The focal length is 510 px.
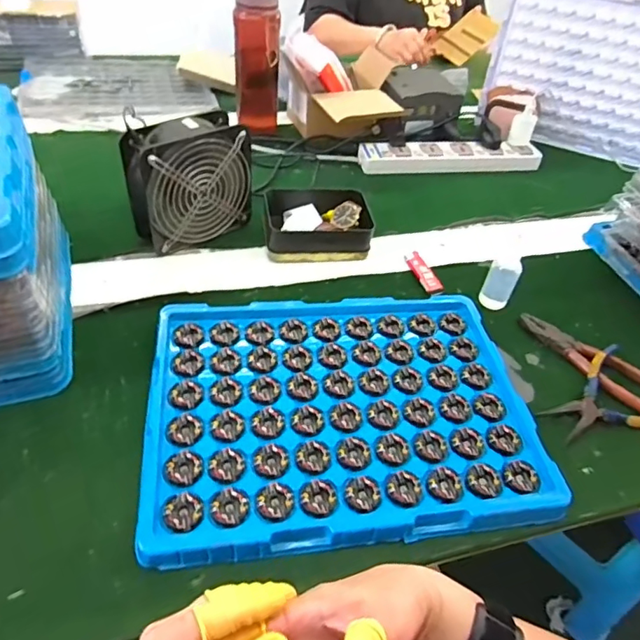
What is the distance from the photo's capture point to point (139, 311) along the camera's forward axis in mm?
598

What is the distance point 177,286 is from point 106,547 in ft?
1.046

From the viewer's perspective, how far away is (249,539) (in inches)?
15.82

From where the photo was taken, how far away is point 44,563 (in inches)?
15.67

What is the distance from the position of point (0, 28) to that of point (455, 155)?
3.042 feet

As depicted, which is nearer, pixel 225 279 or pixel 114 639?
pixel 114 639

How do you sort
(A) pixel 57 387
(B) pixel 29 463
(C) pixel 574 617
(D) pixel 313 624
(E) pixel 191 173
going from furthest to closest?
(C) pixel 574 617 → (E) pixel 191 173 → (A) pixel 57 387 → (B) pixel 29 463 → (D) pixel 313 624

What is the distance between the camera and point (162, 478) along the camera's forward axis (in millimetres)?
436

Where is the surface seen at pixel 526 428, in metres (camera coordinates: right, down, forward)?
(0.204, 0.108, 0.503)

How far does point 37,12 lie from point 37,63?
4.82 inches

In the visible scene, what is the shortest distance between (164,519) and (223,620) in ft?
0.461

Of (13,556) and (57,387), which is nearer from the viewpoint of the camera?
(13,556)

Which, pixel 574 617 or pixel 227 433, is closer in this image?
pixel 227 433

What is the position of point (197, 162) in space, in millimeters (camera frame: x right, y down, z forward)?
(-148, -190, 614)

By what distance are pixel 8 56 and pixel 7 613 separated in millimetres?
1080

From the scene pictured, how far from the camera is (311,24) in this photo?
4.354ft

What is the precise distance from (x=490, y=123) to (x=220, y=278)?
0.586m

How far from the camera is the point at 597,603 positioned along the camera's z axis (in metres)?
1.025

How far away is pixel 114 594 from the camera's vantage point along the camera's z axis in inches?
15.23

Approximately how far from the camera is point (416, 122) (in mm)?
926

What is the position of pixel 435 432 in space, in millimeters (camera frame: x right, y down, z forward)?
(113, 110, 497)

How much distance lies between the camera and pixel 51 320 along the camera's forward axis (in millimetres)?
488

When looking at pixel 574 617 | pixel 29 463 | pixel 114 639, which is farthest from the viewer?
pixel 574 617
